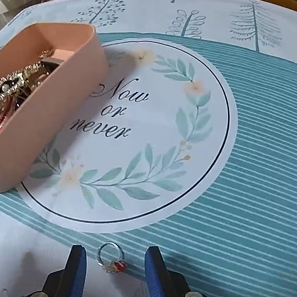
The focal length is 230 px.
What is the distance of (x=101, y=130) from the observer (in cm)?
18.4

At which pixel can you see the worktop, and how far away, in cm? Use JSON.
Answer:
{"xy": [275, 182], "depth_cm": 14.4}

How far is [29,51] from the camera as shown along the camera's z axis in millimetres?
246

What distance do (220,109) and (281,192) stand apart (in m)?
0.077

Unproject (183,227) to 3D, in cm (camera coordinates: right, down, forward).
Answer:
(2.2, 4.8, 13.8)

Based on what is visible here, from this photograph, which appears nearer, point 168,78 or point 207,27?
point 168,78

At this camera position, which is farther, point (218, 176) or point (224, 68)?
point (224, 68)

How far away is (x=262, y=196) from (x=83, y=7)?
0.363 meters

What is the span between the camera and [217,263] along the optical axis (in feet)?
0.407

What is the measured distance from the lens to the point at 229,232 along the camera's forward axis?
13.3 cm

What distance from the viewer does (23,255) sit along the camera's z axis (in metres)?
0.140

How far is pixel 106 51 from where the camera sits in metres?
0.239

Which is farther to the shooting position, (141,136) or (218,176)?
(141,136)

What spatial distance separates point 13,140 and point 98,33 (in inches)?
7.18

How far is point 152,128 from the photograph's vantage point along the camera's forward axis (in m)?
0.178

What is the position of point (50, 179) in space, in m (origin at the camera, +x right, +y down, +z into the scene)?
(-0.076, 0.023, 0.169)

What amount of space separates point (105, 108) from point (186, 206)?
106 millimetres

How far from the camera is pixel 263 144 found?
15.9cm

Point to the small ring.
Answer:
(109, 257)
